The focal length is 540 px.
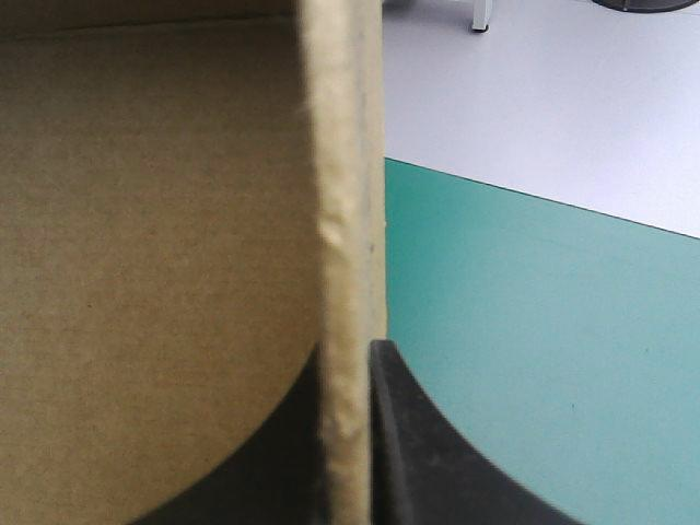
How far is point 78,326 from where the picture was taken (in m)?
0.211

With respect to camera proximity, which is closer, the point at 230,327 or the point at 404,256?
the point at 230,327

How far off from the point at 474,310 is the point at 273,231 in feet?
1.268

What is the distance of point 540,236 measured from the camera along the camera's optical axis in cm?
58.0

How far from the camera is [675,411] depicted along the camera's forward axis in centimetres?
45.6

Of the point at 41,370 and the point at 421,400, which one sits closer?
the point at 421,400

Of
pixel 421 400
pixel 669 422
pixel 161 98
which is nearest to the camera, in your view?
pixel 421 400

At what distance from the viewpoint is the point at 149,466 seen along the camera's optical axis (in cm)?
20.8

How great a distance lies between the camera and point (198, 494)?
0.214 feet

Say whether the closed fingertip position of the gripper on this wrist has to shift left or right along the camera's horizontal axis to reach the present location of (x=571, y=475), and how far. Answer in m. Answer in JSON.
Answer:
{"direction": "right", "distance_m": 0.178}

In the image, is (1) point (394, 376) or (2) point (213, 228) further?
(2) point (213, 228)

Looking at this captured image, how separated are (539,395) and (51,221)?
0.421 m

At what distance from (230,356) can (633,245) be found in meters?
0.484

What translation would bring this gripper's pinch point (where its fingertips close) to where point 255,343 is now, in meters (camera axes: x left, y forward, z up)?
(0.036, 0.078, -0.007)

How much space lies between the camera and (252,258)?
199 millimetres

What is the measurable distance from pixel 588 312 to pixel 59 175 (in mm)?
470

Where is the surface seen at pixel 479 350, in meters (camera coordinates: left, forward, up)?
(-0.125, 0.518, -0.109)

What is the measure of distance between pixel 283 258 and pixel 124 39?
0.332 ft

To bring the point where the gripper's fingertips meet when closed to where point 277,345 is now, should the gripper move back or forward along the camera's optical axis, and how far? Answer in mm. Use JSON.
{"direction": "forward", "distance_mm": 76}

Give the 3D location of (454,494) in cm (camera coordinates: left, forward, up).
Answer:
(-1.3, 6.5, -3.1)

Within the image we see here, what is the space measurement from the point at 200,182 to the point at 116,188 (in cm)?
3.3

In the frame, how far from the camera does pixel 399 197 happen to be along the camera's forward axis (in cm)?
64.8

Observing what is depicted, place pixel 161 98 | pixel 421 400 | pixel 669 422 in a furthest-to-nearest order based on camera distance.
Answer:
1. pixel 669 422
2. pixel 161 98
3. pixel 421 400

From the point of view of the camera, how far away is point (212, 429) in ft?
0.668

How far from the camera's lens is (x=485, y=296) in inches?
21.66

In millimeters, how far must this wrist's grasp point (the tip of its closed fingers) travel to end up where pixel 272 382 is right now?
85

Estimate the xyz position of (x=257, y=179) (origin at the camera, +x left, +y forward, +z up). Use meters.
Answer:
(0.033, 0.198, 0.021)
